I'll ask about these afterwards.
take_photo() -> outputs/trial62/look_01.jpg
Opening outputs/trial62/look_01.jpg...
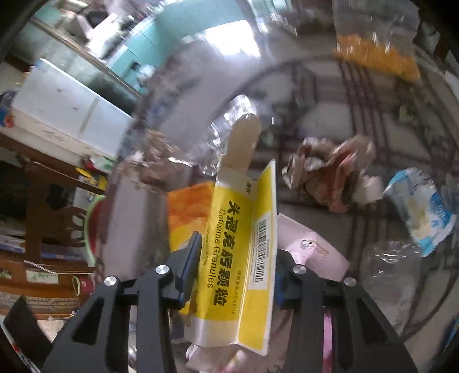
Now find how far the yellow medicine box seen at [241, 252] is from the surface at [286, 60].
29.7cm
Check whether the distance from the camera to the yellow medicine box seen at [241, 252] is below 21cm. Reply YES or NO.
YES
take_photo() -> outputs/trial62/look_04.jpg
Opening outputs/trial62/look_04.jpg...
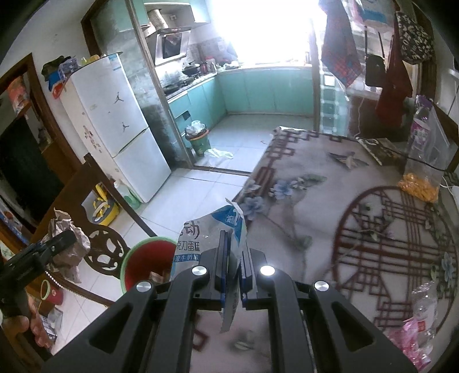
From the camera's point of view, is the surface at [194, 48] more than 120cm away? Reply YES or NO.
YES
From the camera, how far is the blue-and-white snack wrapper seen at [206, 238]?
13.2cm
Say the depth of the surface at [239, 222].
11.9cm
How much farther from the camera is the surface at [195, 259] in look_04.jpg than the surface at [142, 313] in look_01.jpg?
8.2cm
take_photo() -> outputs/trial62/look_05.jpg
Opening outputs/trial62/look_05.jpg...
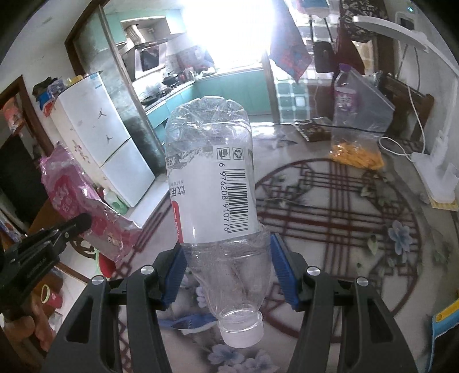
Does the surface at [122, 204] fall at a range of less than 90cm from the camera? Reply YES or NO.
NO
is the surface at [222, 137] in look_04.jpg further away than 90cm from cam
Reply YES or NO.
YES
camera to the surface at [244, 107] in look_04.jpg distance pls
252.7cm
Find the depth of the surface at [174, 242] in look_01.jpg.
16.9cm
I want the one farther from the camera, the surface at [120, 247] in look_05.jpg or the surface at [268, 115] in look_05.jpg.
The surface at [268, 115] in look_05.jpg
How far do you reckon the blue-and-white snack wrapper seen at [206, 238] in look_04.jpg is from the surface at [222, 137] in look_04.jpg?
222.9cm
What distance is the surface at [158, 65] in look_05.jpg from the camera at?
210.8cm
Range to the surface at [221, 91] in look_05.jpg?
239.3cm
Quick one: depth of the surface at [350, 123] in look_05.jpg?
34.6cm
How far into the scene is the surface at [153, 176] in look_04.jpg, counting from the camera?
166.0cm
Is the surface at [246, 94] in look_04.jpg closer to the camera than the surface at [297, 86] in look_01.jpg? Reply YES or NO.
NO
